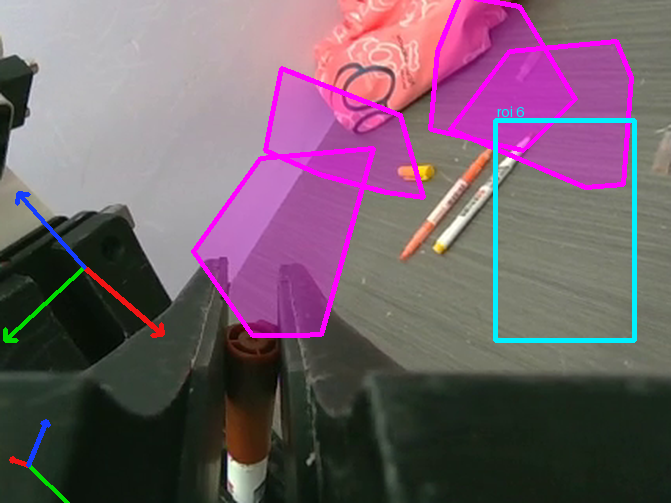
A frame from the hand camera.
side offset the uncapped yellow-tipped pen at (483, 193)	19.5 centimetres right
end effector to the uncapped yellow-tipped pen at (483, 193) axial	26.9 centimetres
